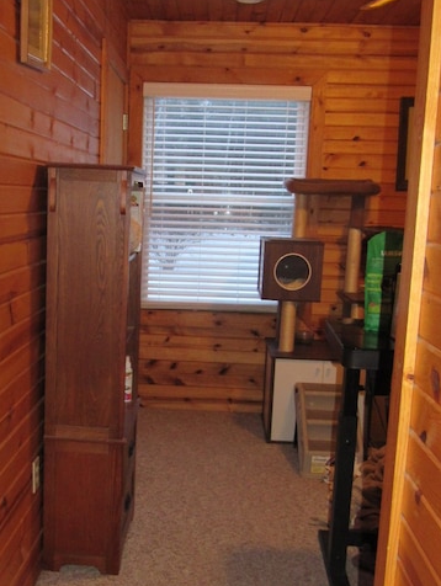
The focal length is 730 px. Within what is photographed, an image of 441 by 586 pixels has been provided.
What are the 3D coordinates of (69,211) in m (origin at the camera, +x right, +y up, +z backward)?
(-0.55, 0.30, -2.64)

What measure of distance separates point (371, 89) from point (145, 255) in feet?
6.06

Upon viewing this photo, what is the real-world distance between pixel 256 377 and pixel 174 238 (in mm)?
1130

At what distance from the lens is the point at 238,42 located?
4.95m

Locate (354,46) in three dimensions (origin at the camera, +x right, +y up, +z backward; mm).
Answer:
(864, 1608, -4937)

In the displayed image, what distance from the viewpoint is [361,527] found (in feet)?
10.3

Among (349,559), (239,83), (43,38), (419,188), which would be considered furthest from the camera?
(239,83)

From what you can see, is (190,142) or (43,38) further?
(190,142)

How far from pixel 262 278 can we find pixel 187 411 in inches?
46.4

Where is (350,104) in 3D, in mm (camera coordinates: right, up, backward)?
(849, 1242, -4961)

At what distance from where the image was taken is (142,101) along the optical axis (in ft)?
16.2

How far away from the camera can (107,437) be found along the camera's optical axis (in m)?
2.73

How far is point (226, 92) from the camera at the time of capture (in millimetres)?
4949

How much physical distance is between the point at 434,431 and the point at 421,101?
1.88ft

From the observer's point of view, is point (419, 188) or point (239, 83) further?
point (239, 83)

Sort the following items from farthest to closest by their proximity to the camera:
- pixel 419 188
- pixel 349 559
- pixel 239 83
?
pixel 239 83 → pixel 349 559 → pixel 419 188

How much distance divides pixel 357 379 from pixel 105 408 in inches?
37.6

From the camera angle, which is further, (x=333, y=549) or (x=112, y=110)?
(x=112, y=110)

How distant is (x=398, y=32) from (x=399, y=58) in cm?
16

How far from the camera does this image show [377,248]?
100 inches

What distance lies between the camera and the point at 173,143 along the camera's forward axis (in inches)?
198

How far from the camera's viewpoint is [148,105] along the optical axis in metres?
4.96

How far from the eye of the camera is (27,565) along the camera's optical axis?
2560 millimetres
